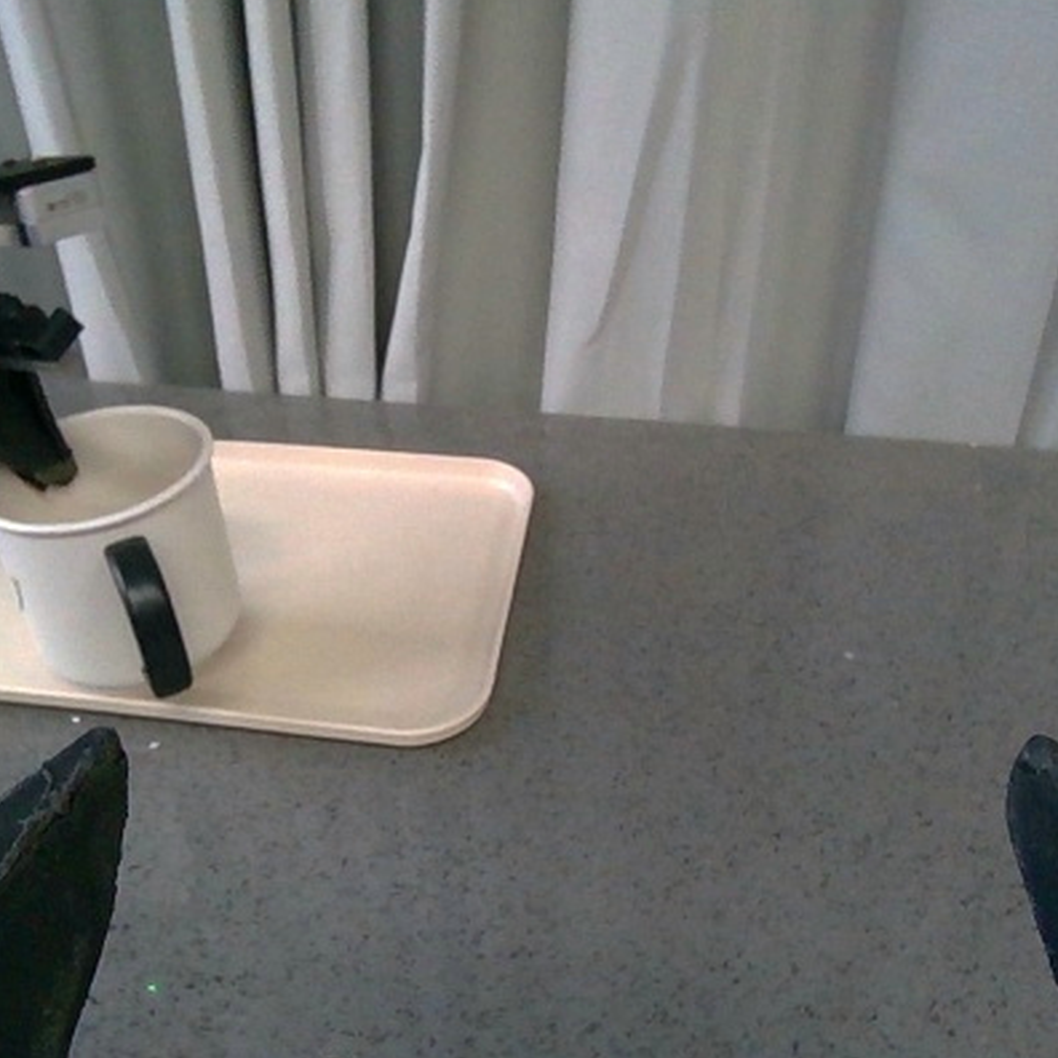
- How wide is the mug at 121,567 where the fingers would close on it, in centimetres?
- Width-wise, the mug at 121,567 comes in at 9.2 cm.
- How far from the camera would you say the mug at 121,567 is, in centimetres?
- The distance between the lens and the mug at 121,567 is 40.7 cm.
